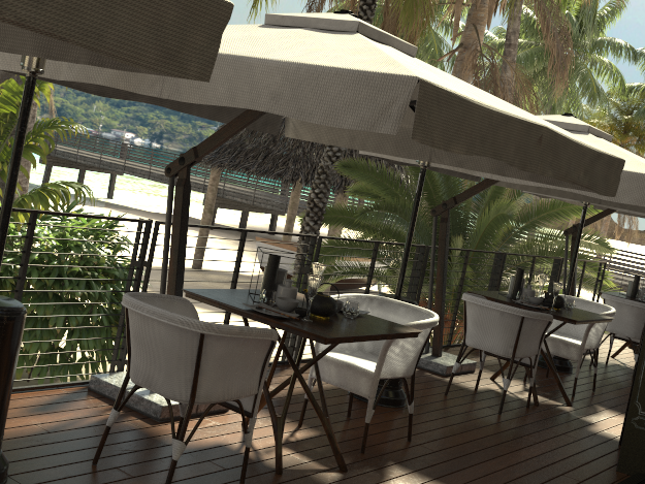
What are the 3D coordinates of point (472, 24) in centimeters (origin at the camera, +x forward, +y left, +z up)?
(1772, -291, 424)

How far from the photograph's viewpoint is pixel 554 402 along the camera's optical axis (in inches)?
299

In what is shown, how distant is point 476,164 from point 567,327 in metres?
3.46

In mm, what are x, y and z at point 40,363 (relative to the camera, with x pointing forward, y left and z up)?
(10671, 3293, -1421)

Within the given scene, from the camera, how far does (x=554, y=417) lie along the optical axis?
705cm

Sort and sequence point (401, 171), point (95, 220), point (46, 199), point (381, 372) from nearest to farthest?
point (381, 372)
point (46, 199)
point (95, 220)
point (401, 171)

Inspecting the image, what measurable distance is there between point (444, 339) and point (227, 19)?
41.2ft

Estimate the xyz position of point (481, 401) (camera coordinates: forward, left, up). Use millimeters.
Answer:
(7053, -1197, -1203)

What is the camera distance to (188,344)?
12.6 feet

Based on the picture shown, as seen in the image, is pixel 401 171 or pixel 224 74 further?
pixel 401 171

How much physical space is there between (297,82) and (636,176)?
339 centimetres

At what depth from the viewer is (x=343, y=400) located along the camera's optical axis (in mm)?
6202

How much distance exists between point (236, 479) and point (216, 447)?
0.42 m

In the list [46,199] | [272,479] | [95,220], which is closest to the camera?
[272,479]

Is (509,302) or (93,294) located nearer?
(509,302)

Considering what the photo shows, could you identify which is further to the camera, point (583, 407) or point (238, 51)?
point (583, 407)

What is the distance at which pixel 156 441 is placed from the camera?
4610 mm

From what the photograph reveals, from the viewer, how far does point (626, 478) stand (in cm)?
566

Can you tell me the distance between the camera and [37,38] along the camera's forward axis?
270 cm

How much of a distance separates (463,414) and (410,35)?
28.6 feet

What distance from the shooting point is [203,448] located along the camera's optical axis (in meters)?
4.66

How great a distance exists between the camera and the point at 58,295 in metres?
10.7

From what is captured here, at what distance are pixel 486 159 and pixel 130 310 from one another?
2519 millimetres
